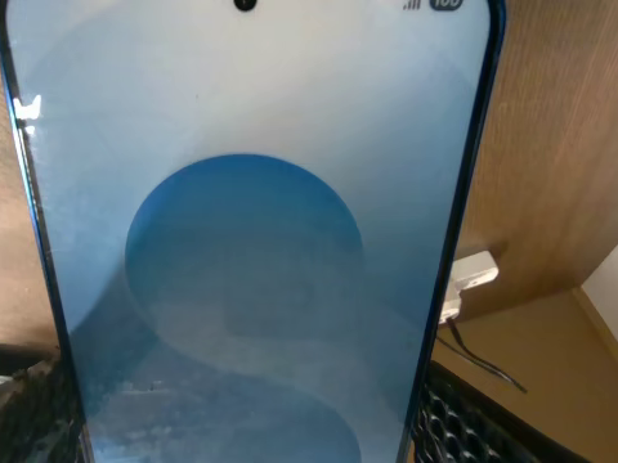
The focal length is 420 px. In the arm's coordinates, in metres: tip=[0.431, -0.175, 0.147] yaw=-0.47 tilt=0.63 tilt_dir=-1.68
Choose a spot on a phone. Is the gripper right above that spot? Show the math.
Phone: pixel (246, 130)
Spot straight below the gripper: (250, 380)
Gap right in the picture ~ 0.008 m
Gap up in the picture ~ 0.047 m
Picture right, in the arm's axes = (cos(yaw), sin(yaw)) = (cos(-0.47), sin(-0.47)) = (0.892, -0.453)
Picture up, in the arm's axes = (-sin(yaw), cos(yaw)) = (0.453, 0.892)
Move = gap right * picture right + gap up * picture up = 0.008 * (0.892, -0.453) + 0.047 * (0.453, 0.892) = (0.028, 0.038) m
Goal = tip + move = (0.431, -0.175) + (0.028, 0.038) = (0.459, -0.137) m
Length of the move = sqrt(0.028**2 + 0.038**2) = 0.047 m
Lined up (within 0.02 m)? 0.047 >= 0.02, so no
